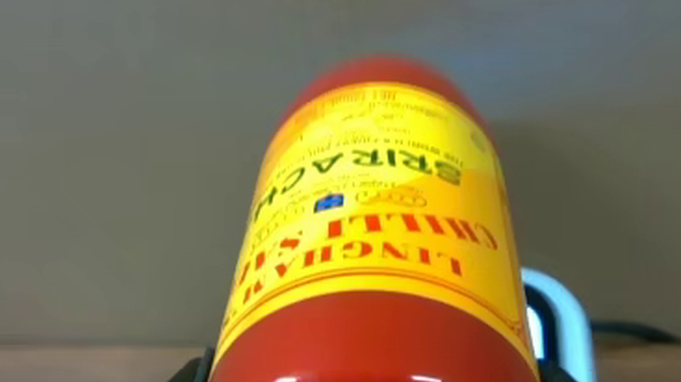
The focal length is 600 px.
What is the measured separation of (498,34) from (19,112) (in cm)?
21.9

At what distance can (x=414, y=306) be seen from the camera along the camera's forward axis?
79mm

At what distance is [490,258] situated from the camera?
0.300ft

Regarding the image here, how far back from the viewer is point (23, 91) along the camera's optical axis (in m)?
0.278

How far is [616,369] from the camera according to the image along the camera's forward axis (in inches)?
10.33

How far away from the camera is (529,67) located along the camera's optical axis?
213 millimetres

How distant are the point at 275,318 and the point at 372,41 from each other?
16.1cm

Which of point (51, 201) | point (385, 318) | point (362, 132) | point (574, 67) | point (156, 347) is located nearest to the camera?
point (385, 318)

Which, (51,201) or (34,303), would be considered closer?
(51,201)

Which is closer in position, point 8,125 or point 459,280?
point 459,280

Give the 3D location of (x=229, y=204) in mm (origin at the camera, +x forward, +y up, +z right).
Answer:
(286, -6, -51)

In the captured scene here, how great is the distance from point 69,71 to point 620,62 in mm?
225

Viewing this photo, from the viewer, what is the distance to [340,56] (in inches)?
9.06

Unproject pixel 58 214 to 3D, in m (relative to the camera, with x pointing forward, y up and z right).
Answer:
(0.318, -0.012, -0.144)

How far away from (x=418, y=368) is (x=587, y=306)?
0.224 meters

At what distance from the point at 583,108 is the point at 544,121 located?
0.015m

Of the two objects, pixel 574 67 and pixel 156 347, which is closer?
pixel 574 67

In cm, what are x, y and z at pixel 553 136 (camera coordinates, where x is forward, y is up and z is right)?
(22.6, 2.1, 8.2)

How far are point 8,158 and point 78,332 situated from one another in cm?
11.9

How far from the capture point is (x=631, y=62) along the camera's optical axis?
0.667 ft

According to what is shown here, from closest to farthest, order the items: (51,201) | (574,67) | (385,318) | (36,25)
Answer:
(385,318) → (574,67) → (36,25) → (51,201)

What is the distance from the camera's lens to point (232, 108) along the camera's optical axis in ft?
0.837

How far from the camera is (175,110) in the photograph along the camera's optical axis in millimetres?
263
